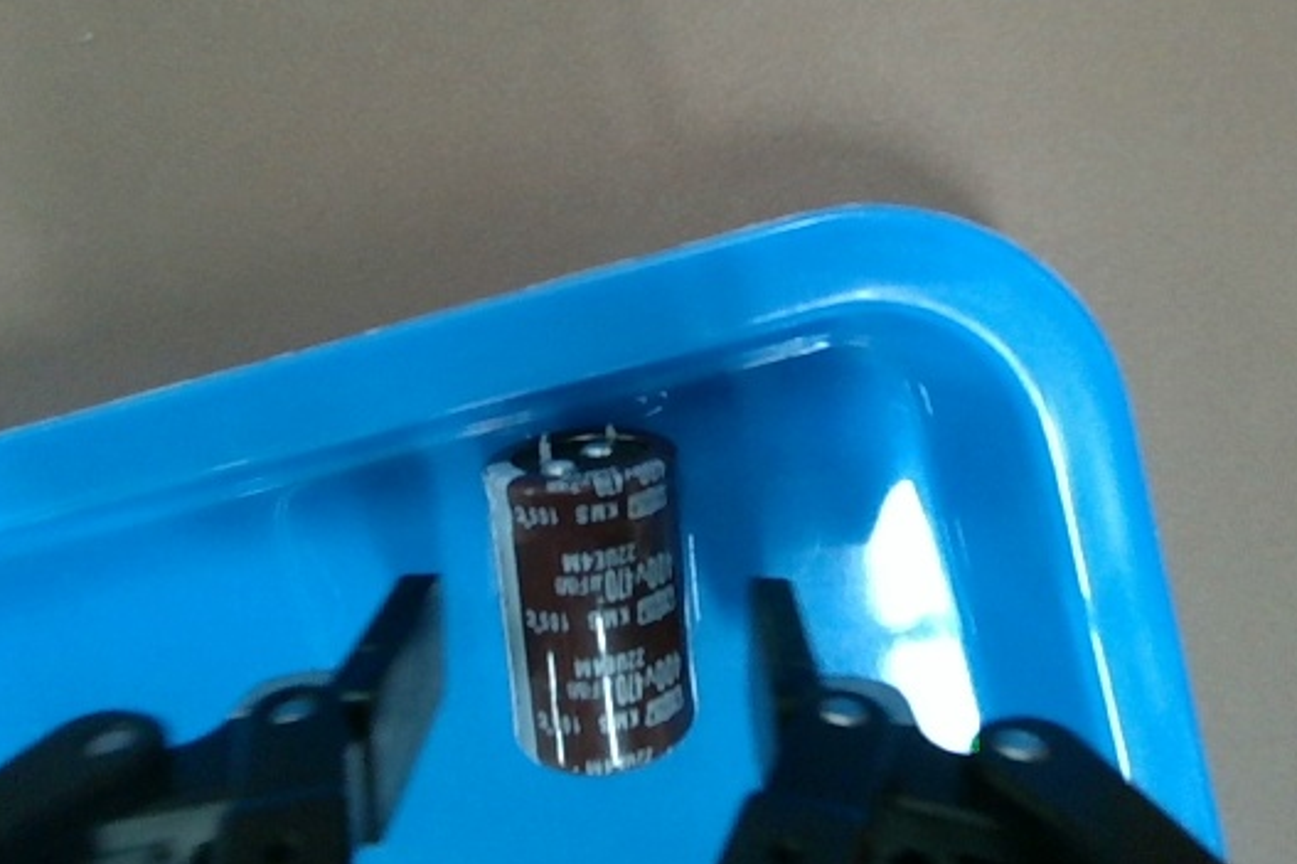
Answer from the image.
What's the end-to-end length of the dark brown capacitor? Answer in a sentence.
Taking its longest dimension, the dark brown capacitor measures about 5.1 centimeters.

I want to know how far the blue tray is from the camera. Tell me briefly.
The depth of the blue tray is 12.6 centimeters.

check: width of the dark brown capacitor < 4 centimeters? Answer yes or no.
yes

If you measured straight from the dark brown capacitor seen at column 589, row 619 to the blue tray seen at column 1039, row 387 with a ruler, what would you get? Answer in a sentence.
The dark brown capacitor and the blue tray are 7.0 centimeters apart.

